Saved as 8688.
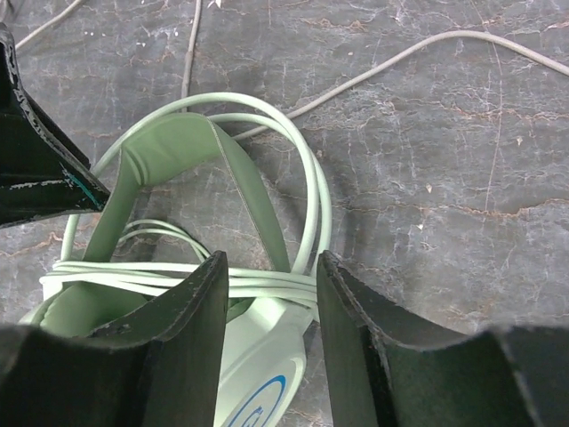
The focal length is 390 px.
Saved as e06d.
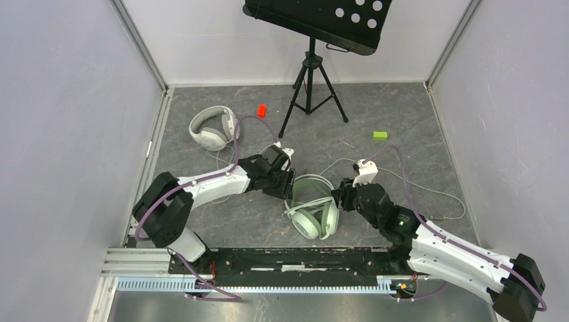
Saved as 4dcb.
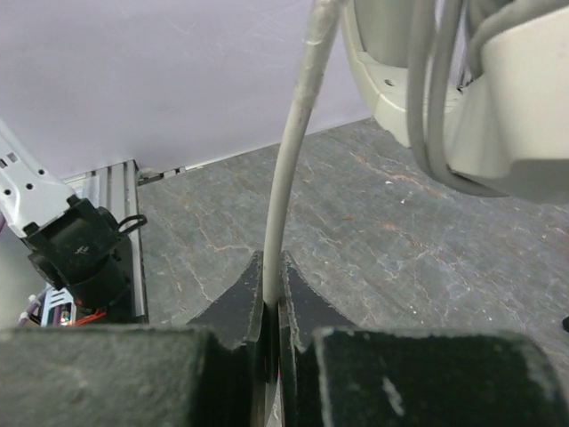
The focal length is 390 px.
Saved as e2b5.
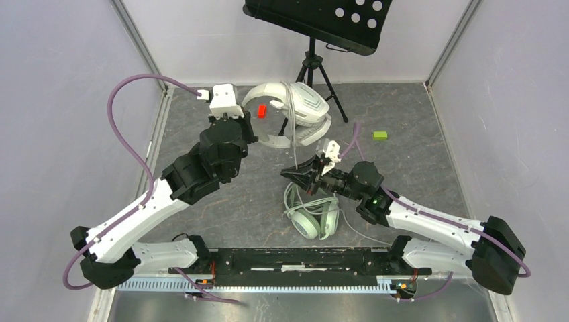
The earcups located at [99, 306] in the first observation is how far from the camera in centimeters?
20.9 centimeters

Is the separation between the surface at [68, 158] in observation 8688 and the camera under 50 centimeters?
yes

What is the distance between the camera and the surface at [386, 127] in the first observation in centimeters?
25.1 centimeters

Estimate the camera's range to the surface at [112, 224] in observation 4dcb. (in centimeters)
42.4 centimeters

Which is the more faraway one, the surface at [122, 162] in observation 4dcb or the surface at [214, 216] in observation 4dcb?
the surface at [122, 162] in observation 4dcb

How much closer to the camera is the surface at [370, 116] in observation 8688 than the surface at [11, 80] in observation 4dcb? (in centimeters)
32.2 centimeters

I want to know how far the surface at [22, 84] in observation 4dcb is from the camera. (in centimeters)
58.6 centimeters

